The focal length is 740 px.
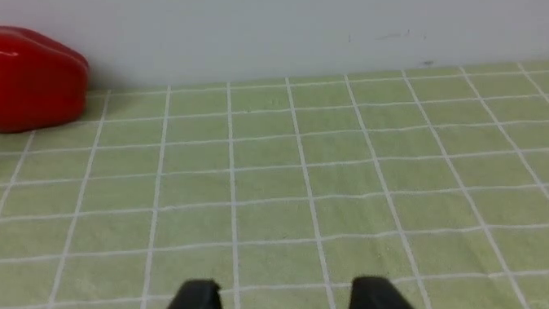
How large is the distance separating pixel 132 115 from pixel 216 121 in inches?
2.60

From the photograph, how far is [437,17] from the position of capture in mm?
595

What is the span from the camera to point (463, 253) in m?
0.408

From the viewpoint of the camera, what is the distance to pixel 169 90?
594 mm

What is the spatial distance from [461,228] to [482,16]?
0.237 meters

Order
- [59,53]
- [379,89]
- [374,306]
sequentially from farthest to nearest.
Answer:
1. [379,89]
2. [59,53]
3. [374,306]

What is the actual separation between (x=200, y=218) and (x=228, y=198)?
0.025 m

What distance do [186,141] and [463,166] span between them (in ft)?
0.626

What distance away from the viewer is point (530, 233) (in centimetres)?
42.3

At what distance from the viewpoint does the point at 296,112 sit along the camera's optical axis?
555mm

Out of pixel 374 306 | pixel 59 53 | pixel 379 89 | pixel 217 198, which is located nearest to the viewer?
pixel 374 306

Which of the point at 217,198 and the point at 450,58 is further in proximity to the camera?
the point at 450,58

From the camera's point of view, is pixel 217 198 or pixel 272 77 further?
pixel 272 77

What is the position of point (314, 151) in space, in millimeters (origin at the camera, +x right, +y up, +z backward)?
(28, 2, -507)

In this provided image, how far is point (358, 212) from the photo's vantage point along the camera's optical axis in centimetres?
44.4

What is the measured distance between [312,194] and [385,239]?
6.1cm

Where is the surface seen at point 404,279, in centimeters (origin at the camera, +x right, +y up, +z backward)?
(6.8, -6.6, -39.2)

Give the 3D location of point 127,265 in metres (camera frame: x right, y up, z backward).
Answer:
(-0.081, -0.061, -0.408)

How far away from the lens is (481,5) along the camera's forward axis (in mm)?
592

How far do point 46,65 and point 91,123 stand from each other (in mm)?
55

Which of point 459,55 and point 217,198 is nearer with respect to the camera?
point 217,198

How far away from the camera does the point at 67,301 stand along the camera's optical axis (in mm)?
386

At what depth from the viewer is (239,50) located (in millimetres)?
593
